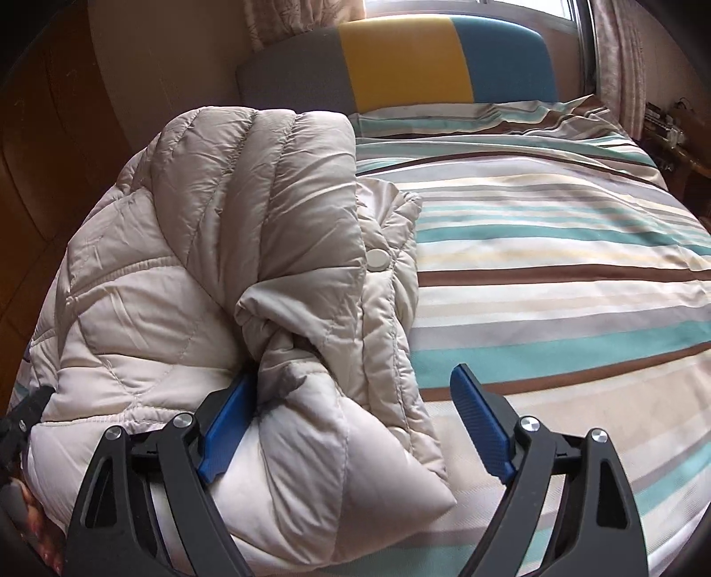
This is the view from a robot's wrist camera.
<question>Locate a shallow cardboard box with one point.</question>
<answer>Not in the image.</answer>
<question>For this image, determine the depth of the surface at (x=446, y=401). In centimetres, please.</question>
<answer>10.9 cm.</answer>
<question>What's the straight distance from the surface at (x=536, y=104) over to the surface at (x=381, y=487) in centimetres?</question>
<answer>102.4 cm.</answer>
